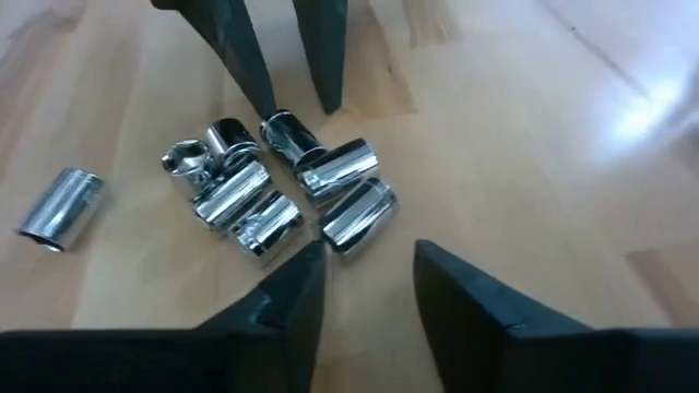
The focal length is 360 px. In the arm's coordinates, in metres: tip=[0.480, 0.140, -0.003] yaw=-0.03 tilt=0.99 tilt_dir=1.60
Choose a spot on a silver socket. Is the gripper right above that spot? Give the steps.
Silver socket: at (59, 216)
Spot straight below the gripper: (382, 265)
Error right in the picture ≈ -0.105 m
Error up in the picture ≈ 0.012 m
Picture right, in the arm's axes = (cos(yaw), sin(yaw)) = (cos(-0.03), sin(-0.03)) = (1.000, -0.030)
Picture up, in the arm's axes = (-sin(yaw), cos(yaw)) = (0.030, 1.000)
Move = error right × picture right + error up × picture up = -0.105 × (1.000, -0.030) + 0.012 × (0.030, 1.000) = (-0.105, 0.015) m
New position = tip + move = (0.480, 0.140) + (-0.105, 0.015) = (0.375, 0.155) m
Distance to move = √((-0.105)² + 0.015²) = 0.106 m
Lined up (within 0.02 m)? 0.106 ≥ 0.02, so no
